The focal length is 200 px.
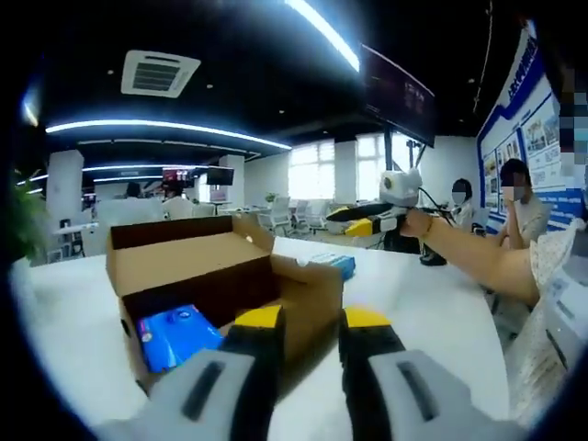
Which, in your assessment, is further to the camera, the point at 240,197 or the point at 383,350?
the point at 240,197

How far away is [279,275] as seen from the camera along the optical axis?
0.359m

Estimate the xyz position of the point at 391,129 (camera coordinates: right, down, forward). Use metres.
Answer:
(0.382, -0.423, 0.738)

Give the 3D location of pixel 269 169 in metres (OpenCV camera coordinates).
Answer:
(-1.188, -1.687, 5.870)

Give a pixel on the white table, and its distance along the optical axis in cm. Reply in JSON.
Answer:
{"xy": [432, 303], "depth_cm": 30.0}

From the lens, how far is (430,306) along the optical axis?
0.293 metres

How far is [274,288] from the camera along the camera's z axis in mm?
374

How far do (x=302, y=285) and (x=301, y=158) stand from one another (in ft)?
17.712

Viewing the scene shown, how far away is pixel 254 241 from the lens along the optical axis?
40.1cm

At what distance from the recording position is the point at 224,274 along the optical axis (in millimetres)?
287

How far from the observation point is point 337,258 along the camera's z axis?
45.0cm

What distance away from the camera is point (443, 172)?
339.6 cm

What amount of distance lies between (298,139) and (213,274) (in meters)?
5.402

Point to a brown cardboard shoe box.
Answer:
(308, 293)

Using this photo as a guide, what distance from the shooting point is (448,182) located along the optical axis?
131.61 inches

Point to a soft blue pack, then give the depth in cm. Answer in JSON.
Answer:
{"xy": [176, 336], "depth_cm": 14.5}

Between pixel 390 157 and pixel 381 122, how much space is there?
20.1 centimetres

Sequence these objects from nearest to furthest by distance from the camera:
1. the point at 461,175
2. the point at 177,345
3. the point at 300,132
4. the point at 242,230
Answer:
the point at 177,345, the point at 242,230, the point at 461,175, the point at 300,132

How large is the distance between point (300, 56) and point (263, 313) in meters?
2.608

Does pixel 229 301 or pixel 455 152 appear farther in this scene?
pixel 455 152
